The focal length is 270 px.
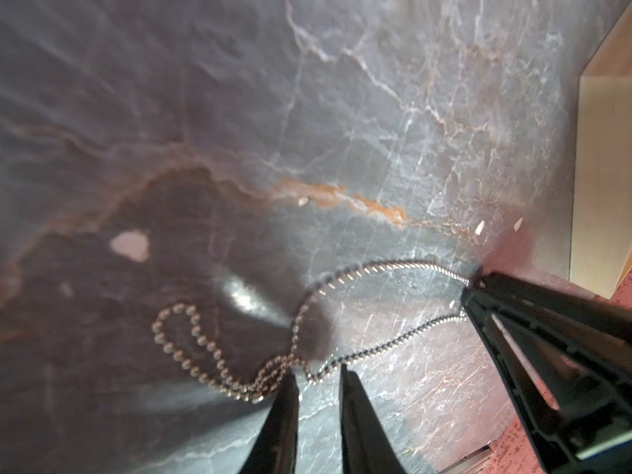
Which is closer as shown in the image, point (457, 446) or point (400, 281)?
point (400, 281)

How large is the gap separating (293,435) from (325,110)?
0.089 metres

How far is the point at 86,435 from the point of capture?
62 mm

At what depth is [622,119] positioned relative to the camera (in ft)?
0.436

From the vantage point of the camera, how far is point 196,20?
45 millimetres

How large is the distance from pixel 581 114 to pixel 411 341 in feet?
0.490

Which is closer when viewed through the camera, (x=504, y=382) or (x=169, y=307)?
(x=169, y=307)

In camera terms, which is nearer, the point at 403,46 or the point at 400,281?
the point at 403,46

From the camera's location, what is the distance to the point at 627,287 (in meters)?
0.561

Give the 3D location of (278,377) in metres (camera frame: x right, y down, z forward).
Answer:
(-0.013, 0.044, 0.091)

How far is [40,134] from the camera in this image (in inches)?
1.59

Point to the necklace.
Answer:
(269, 373)

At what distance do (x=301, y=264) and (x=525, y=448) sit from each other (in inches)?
31.62

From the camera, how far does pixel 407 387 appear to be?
16.1 cm

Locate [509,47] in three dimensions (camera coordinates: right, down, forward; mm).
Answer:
(68, -62, 92)

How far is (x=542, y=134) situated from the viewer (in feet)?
0.430

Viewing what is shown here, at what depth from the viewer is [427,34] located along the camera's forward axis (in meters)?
0.071
